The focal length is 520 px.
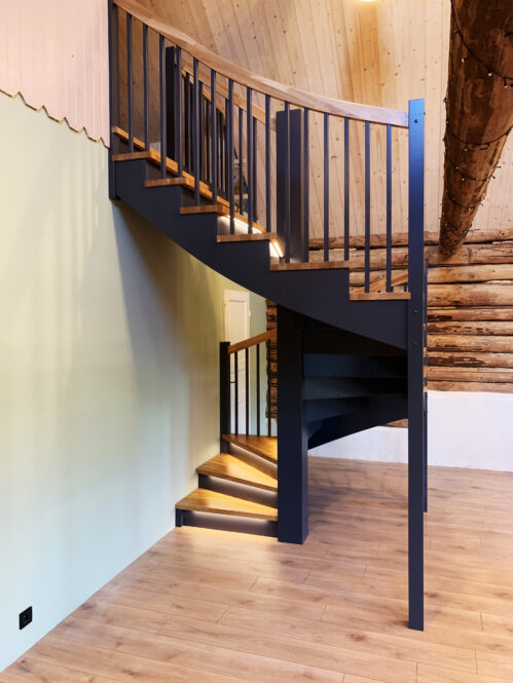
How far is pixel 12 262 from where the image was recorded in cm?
243

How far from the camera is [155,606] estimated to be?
2.85 meters

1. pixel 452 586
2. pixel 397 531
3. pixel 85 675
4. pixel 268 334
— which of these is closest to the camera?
pixel 85 675

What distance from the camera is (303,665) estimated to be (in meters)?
2.36

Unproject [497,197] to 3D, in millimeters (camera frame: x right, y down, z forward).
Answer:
(2418, -1447, 5242)

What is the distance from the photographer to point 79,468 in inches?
114

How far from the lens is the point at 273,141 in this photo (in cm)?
514

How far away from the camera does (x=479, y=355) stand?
5.86 metres

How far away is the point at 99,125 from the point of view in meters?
3.09

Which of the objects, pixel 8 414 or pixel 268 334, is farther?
pixel 268 334

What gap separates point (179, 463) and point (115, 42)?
116 inches

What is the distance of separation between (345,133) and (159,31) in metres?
1.28

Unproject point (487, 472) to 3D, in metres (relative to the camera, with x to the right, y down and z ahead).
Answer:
(2.45, 1.39, 5.53)

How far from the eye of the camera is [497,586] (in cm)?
307

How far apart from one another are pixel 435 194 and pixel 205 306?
8.68 feet

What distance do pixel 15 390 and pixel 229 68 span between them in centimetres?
202

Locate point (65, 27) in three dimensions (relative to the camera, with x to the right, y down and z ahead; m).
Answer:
(-1.01, -1.66, 2.75)

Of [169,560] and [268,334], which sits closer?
[169,560]

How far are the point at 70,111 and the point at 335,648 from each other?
3.06 metres

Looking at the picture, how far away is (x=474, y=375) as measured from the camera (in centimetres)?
589

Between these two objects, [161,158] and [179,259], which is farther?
[179,259]

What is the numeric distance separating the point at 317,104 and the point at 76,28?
4.55 ft

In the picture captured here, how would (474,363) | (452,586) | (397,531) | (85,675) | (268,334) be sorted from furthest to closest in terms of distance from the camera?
(474,363), (268,334), (397,531), (452,586), (85,675)
